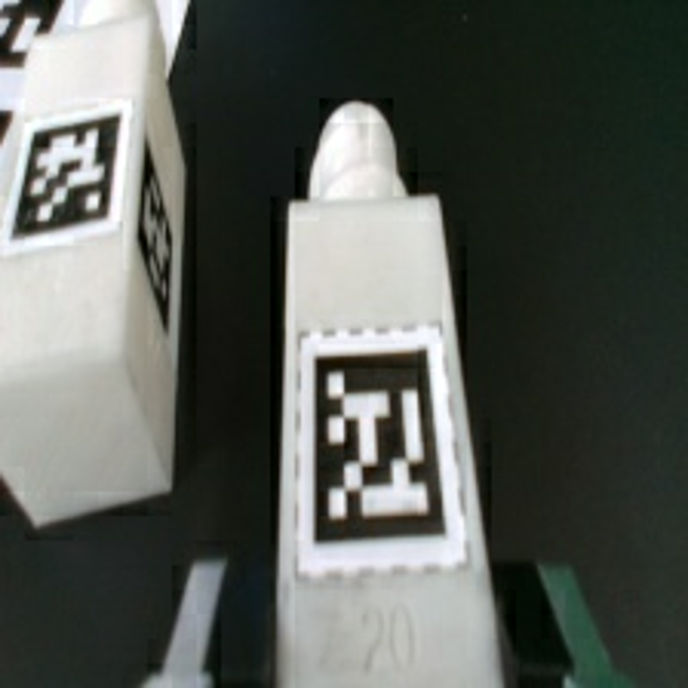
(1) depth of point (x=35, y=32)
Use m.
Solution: Looks like 0.173 metres.
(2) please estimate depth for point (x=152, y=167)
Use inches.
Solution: 4.4 inches or so.
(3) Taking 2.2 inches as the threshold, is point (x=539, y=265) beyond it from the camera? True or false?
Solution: True
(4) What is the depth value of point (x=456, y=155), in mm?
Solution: The camera is 146 millimetres from point (x=456, y=155).
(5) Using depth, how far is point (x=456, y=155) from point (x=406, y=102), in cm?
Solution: About 2.0 centimetres, straight-line.
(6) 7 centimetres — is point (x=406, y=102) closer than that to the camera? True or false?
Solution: False
